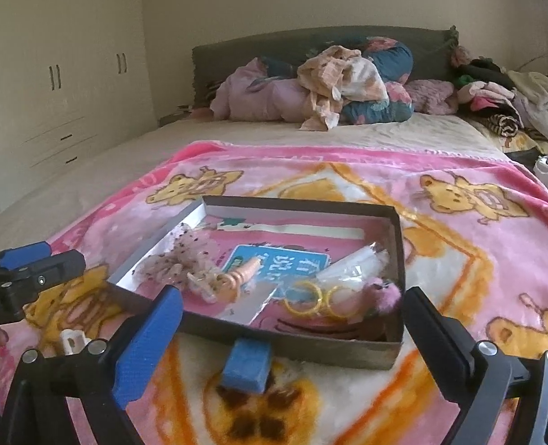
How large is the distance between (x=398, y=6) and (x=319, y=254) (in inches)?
87.70

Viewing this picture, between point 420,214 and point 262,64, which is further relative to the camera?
point 262,64

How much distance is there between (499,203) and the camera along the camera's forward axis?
38.5 cm

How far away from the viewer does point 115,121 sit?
2.28 meters

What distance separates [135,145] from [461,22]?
8.015 feet

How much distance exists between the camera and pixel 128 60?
7.256ft

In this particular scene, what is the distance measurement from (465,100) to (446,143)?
0.80 metres

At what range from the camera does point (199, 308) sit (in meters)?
0.28

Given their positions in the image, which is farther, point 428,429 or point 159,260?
point 159,260

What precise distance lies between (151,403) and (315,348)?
5.82 inches

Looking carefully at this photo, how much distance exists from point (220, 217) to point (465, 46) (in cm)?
225.8

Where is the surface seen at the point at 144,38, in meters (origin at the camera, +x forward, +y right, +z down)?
(2.309, -1.476, -1.997)

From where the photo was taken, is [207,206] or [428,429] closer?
[428,429]

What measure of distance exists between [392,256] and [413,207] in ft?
0.54

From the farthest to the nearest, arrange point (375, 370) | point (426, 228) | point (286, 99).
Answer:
point (286, 99)
point (426, 228)
point (375, 370)

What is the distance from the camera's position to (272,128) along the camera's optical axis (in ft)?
3.91

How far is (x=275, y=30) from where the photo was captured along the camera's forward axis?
1.93m

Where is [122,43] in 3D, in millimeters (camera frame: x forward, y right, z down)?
(2068, -1592, -1791)

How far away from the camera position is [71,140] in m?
1.86

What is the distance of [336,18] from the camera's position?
5.610ft

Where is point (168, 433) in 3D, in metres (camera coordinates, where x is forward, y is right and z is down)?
(0.158, -0.086, 0.166)

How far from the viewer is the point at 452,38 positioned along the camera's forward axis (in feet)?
4.35

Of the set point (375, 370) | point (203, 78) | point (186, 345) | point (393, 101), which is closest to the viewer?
point (375, 370)
